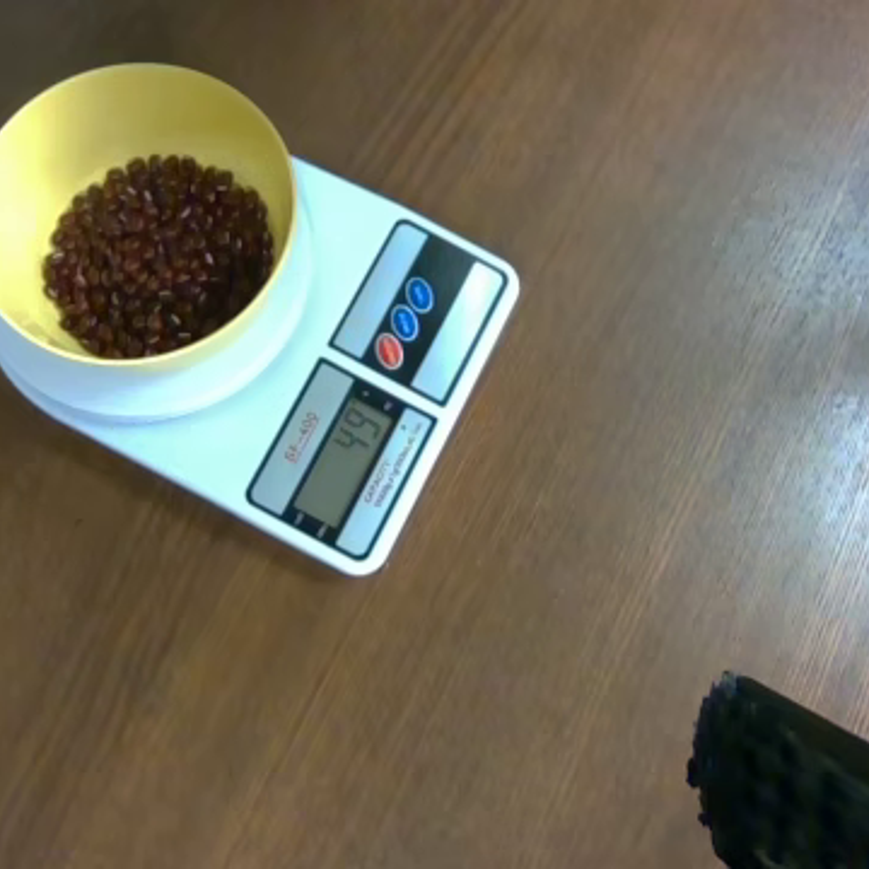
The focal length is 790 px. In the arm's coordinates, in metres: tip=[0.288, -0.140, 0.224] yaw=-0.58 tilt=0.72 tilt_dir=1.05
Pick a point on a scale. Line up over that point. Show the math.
Scale: pixel (310, 442)
Going straight down, the gripper lands at: (374, 666)
Gap right in the picture ≈ -0.025 m
Gap up in the picture ≈ 0.089 m
Picture right, in the arm's axes = (cos(yaw), sin(yaw)) = (cos(-0.58), sin(-0.58)) = (0.836, -0.548)
Picture up, in the arm's axes = (-sin(yaw), cos(yaw)) = (0.548, 0.836)
Move = gap right * picture right + gap up * picture up = -0.025 * (0.836, -0.548) + 0.089 * (0.548, 0.836) = (0.028, 0.088) m
New position = tip + move = (0.288, -0.140) + (0.028, 0.088) = (0.316, -0.052) m
Distance to move = sqrt(0.028^2 + 0.088^2) = 0.092 m
Lined up before moving (within 0.02 m)? 0.092 >= 0.02, so no
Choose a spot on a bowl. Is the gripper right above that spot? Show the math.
Bowl: pixel (138, 109)
Going straight down, the gripper lands at: (374, 666)
Gap right in the picture ≈ -0.091 m
Gap up in the picture ≈ 0.213 m
Picture right, in the arm's axes = (cos(yaw), sin(yaw)) = (cos(-0.58), sin(-0.58)) = (0.836, -0.548)
Picture up, in the arm's axes = (-sin(yaw), cos(yaw)) = (0.548, 0.836)
Move = gap right * picture right + gap up * picture up = -0.091 * (0.836, -0.548) + 0.213 * (0.548, 0.836) = (0.041, 0.228) m
New position = tip + move = (0.288, -0.140) + (0.041, 0.228) = (0.329, 0.088) m
Distance to move = sqrt(0.041^2 + 0.228^2) = 0.232 m
Lined up (within 0.02 m)? 0.232 >= 0.02, so no
